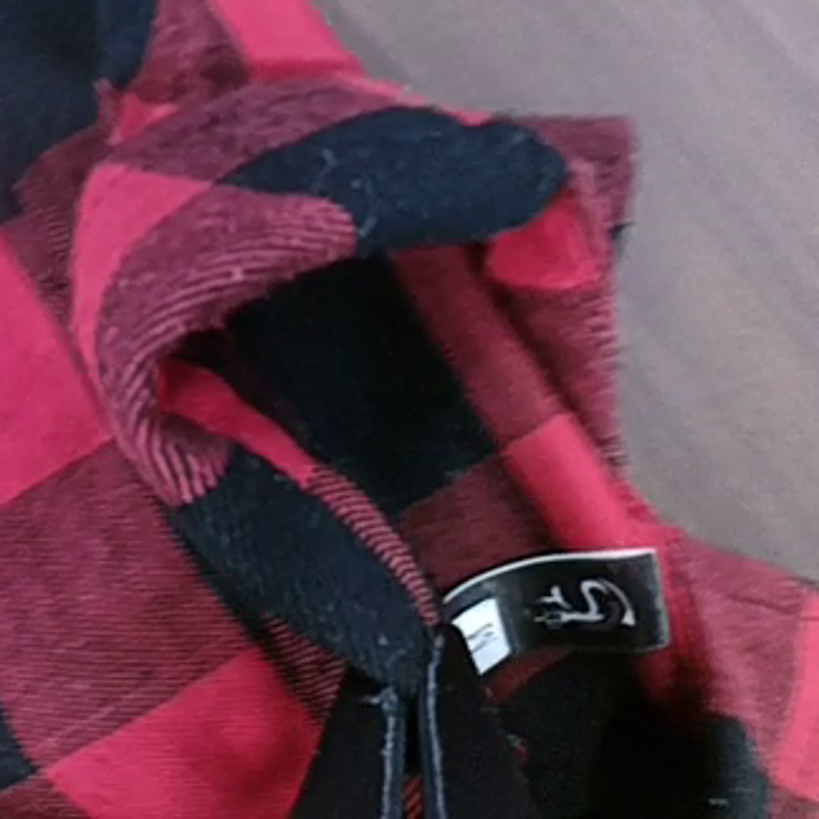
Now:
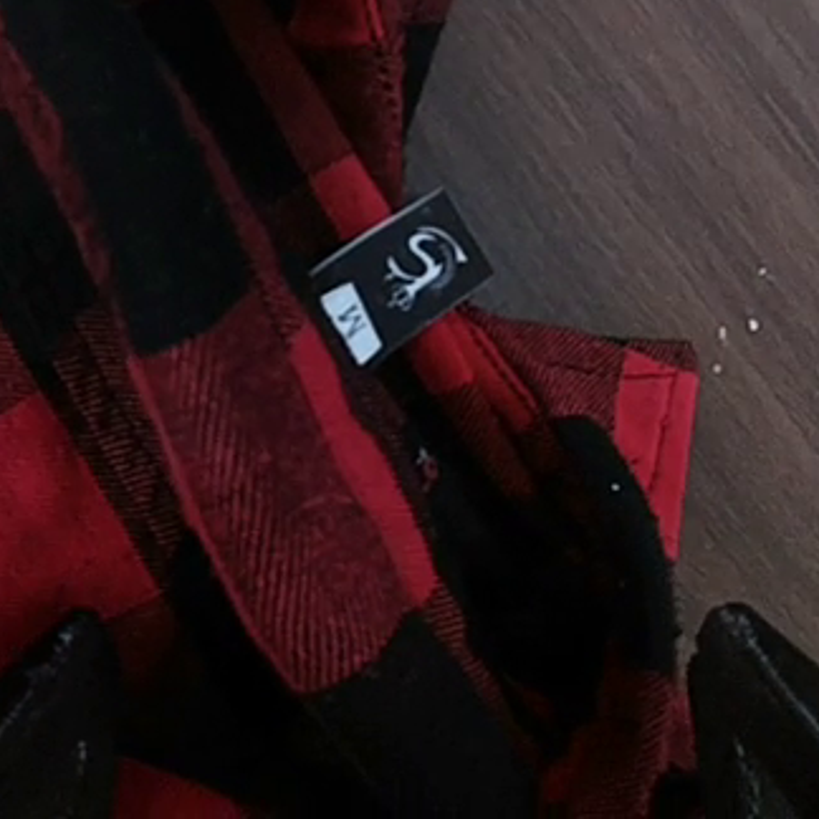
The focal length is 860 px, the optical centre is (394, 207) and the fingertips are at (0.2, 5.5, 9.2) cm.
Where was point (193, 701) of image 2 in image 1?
out of view
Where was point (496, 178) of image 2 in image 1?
[687, 376]
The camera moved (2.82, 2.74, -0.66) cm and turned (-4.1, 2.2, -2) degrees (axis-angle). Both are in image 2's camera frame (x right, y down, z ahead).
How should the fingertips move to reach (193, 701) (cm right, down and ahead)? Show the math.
Same point in image 1: out of view, so can't triangulate
Depth ≈ 12.4 cm
Right of the camera ≈ -3.3 cm
Down from the camera ≈ 8.2 cm
Offset = (right, down, depth) − fingertips = (-3.3, 8.2, 12.4) − (0.2, 5.5, 9.2) = (-3.5, 2.7, 3.2) cm
Would closing now pinch that exact spot? no
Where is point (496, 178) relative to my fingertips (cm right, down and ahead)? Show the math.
Same point in image 1: (687, 376)
Lens distortion: too large to triangulate
Depth ≈ 16.1 cm
Right of the camera = (x − centre x) × depth ÷ focal length = (496 − 394) × 16.1 ÷ 860 = 1.9 cm
Down from the camera = (y − centre y) × depth ÷ focal length = (178 − 207) × 16.1 ÷ 860 = -0.5 cm
Offset = (right, down, depth) − fingertips = (1.9, -0.5, 16.1) − (0.2, 5.5, 9.2) = (1.7, -6.0, 6.9) cm
Would closing now pinch that exact spot? no
